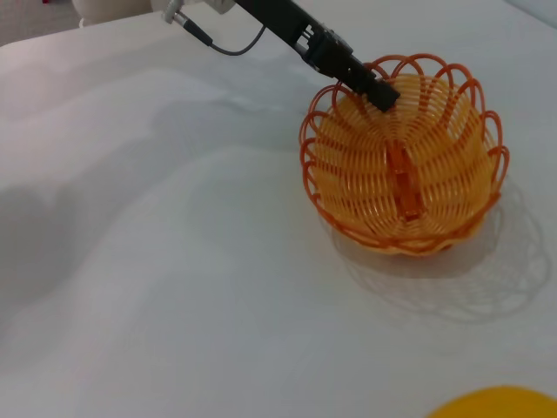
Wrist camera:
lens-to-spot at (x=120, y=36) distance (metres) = 0.638
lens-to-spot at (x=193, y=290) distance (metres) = 0.326
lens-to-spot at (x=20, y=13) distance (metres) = 2.411
